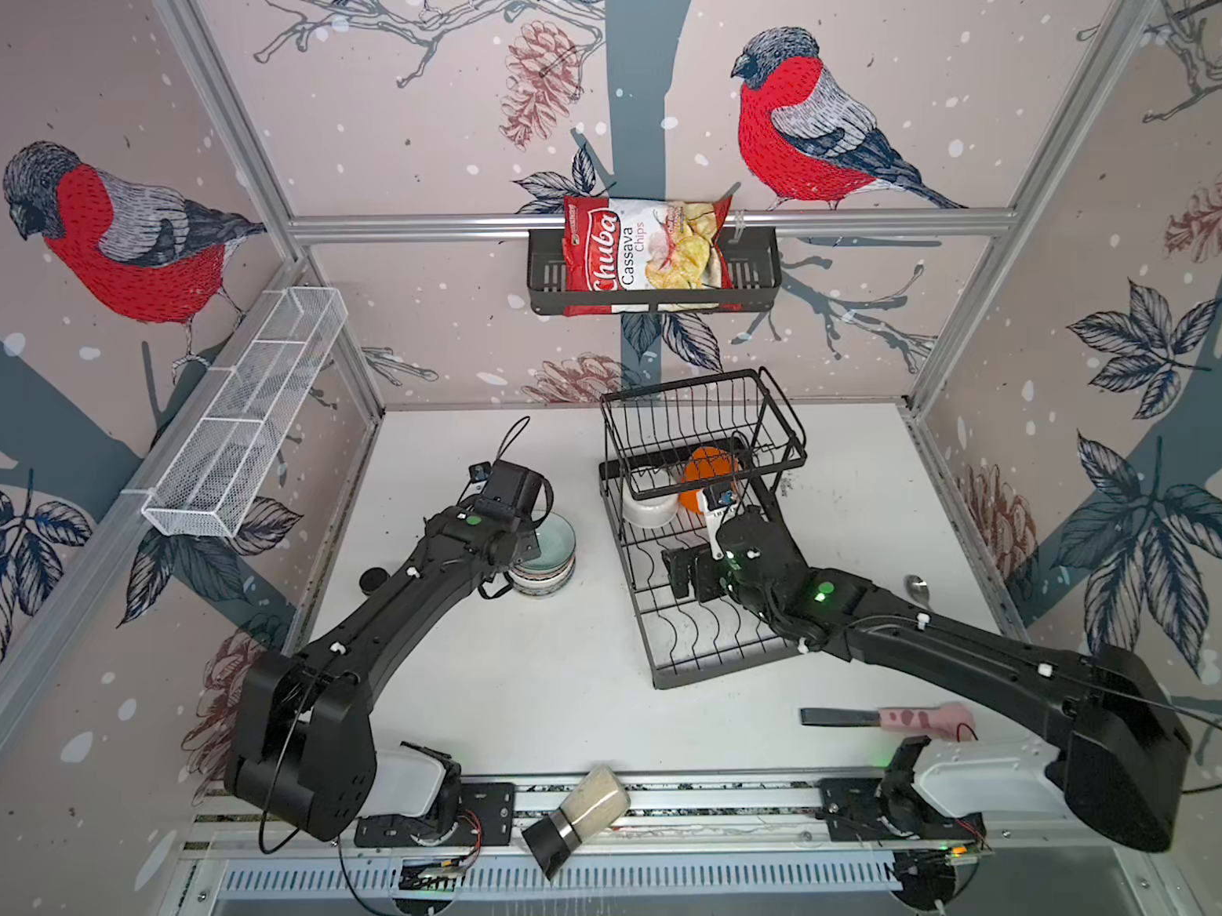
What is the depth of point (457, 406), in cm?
127.6
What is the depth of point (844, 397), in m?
1.280
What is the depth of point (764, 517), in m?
1.021
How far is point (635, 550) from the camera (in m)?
0.982
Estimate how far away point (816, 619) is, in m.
0.579
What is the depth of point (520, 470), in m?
0.674
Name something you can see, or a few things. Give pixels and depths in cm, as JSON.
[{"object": "metal spoon", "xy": [918, 587], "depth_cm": 94.1}]
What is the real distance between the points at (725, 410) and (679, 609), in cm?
33.0
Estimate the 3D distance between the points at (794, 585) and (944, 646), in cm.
15.3
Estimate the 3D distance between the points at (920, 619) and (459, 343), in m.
0.953
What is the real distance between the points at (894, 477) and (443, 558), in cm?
89.9
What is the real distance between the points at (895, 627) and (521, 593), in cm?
55.5
